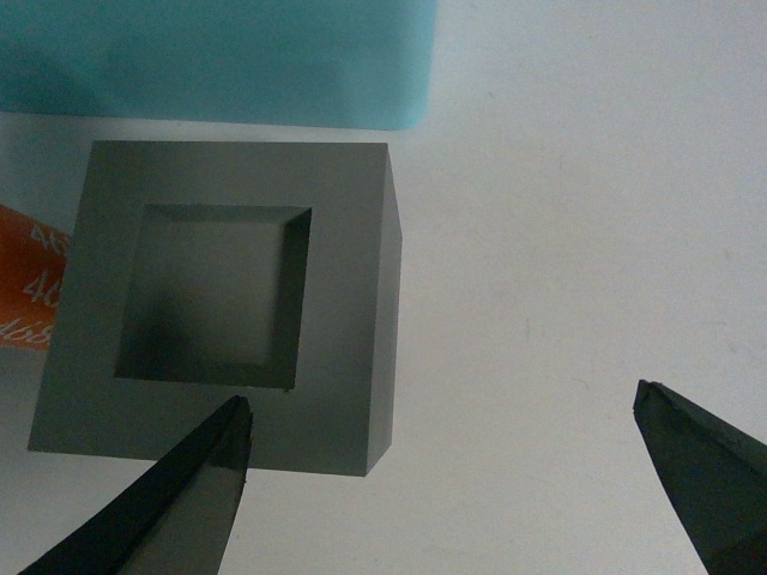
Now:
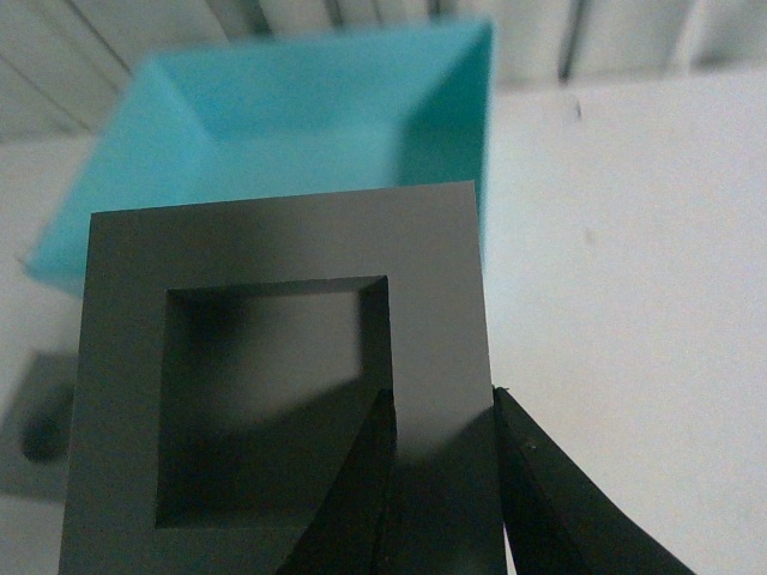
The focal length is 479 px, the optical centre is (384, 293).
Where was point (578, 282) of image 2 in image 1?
[573, 38]
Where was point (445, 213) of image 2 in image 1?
moved
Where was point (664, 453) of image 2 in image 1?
[679, 280]
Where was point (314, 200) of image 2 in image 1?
moved
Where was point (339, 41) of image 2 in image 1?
out of view
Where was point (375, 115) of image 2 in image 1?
out of view
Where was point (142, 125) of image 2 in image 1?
out of view
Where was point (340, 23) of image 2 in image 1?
out of view
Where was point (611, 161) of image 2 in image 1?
out of view
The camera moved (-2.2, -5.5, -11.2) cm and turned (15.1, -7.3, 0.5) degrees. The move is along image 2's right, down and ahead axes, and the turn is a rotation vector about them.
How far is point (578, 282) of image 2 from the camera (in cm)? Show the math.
Match in image 1: (573, 38)
Lens distortion: small
With the camera's turn undone = (573, 38) rotated by (-15.1, 7.3, -0.5) degrees = (623, 172)
Disparity in y = 172 - 282 = -110 px
Pixels from centre = 172 - 293 = -121 px
Depth = (focal length * move down - pixels from centre * move ahead) / disparity = (479 * (-5.5) - (-121) * (-11.2)) / (-110) = (-2634.5 - 1355.2) / (-110) = -3989.7 / (-110) = 36.3 cm
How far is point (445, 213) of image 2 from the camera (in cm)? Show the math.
Match in image 1: it moved, so can't triangulate
Depth by eye ~ 10.1 cm
